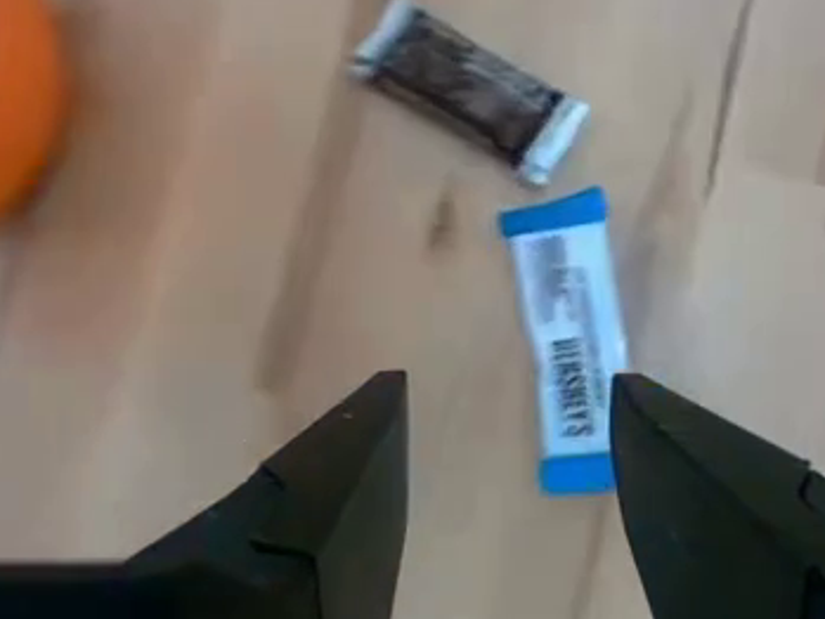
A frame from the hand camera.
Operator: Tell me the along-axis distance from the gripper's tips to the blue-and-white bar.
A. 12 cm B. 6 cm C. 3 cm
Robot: A
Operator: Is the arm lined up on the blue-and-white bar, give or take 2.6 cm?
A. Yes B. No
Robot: B
